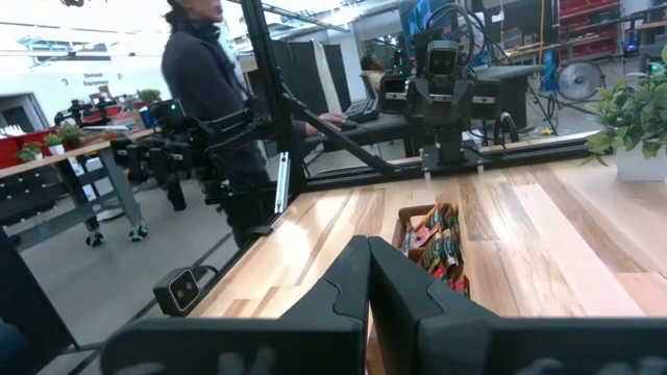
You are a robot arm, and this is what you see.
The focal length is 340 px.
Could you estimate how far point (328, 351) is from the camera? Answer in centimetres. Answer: 3.6 cm.
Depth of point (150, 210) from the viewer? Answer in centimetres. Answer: 414.0 cm.
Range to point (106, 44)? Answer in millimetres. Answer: 4374 mm.
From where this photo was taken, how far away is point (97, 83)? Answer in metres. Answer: 4.469 m.
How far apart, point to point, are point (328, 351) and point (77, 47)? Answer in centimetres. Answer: 570.2 cm.
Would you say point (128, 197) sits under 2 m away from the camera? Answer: No.
